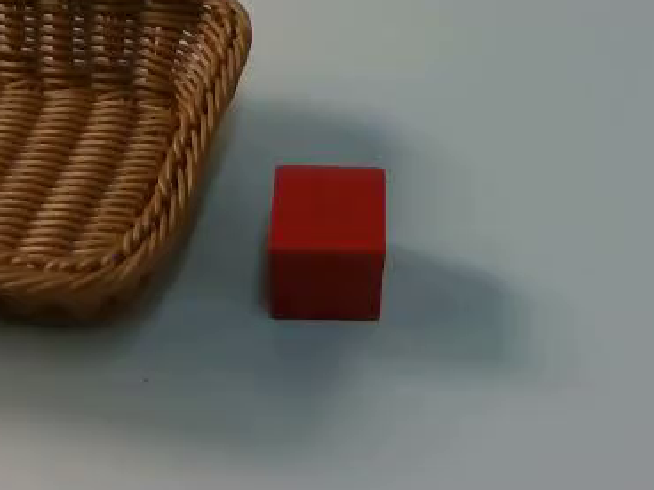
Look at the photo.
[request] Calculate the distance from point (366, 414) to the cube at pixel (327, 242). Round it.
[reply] 7cm
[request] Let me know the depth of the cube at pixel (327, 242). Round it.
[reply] 45cm
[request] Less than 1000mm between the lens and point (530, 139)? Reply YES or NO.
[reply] YES
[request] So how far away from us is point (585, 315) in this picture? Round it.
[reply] 48cm
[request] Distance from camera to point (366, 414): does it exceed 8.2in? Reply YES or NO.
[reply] YES
